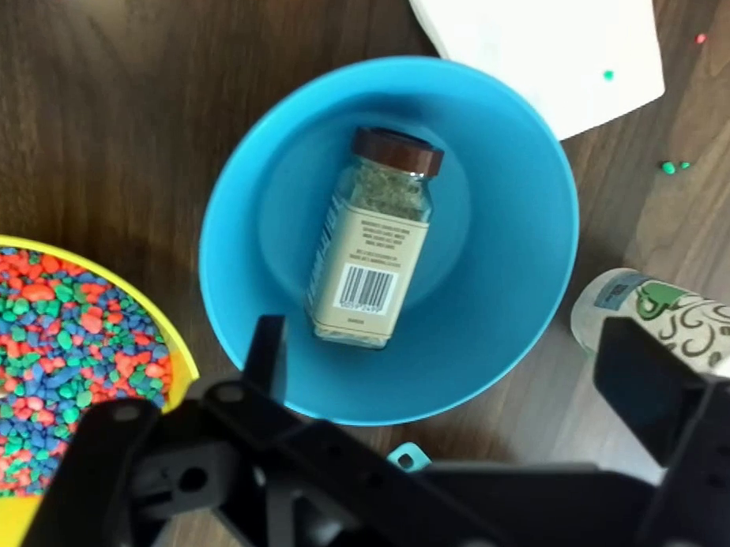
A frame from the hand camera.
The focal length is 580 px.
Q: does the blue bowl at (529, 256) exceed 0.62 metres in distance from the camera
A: No
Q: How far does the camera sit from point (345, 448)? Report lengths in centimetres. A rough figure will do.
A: 9 centimetres
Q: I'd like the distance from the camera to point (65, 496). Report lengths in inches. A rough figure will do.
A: 3 inches
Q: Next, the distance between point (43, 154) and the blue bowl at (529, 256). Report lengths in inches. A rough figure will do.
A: 10 inches
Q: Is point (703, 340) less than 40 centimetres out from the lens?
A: Yes
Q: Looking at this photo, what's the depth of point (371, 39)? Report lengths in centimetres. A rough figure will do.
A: 29 centimetres
